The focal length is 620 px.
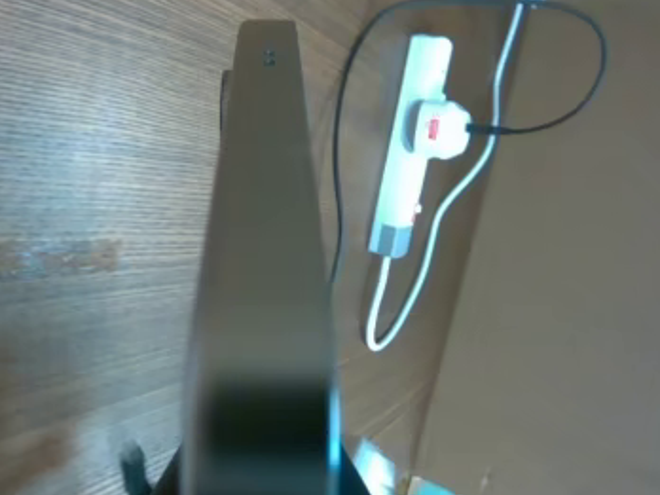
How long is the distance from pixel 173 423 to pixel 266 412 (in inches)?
13.37

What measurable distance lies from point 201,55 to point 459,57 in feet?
1.453

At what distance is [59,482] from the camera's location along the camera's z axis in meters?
0.296

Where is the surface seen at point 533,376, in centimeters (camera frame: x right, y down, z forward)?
(29.2, 18.6, 93.3)

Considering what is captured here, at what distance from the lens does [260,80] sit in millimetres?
108

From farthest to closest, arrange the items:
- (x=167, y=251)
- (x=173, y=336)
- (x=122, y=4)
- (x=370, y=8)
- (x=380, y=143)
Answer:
(x=380, y=143) > (x=370, y=8) > (x=173, y=336) > (x=167, y=251) > (x=122, y=4)

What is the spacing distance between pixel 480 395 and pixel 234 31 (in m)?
0.776

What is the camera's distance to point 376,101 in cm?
52.1

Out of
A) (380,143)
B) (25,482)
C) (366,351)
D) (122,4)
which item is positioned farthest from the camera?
(366,351)

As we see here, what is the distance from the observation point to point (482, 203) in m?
0.944

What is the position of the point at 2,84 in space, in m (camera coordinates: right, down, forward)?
(-0.121, -0.060, 0.213)

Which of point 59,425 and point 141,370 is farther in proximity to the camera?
point 141,370

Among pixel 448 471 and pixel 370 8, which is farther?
pixel 448 471

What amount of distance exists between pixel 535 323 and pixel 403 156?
18.41 inches

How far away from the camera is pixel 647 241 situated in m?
0.858

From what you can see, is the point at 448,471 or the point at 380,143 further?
the point at 448,471

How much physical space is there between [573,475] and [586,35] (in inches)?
24.28

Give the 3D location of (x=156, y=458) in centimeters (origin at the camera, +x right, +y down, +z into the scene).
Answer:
(-10.6, 12.8, 36.6)

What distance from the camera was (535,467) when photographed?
94.6 centimetres

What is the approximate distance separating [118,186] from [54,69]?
2.55 inches

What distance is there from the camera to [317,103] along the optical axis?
1.409ft

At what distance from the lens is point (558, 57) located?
0.888 m

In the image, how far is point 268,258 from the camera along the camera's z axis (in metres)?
0.072
